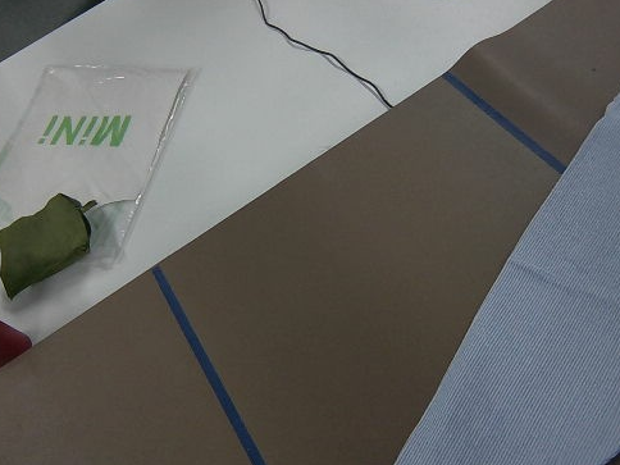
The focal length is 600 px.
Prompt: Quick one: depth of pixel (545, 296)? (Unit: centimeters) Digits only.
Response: 52.6

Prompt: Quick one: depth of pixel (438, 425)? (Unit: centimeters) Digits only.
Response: 49.2

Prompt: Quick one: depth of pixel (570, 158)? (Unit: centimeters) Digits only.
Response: 59.3

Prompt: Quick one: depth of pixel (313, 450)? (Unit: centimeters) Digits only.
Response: 51.4

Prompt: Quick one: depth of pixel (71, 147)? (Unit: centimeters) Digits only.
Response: 95.1

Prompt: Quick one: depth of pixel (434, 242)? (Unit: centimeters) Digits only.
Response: 58.5

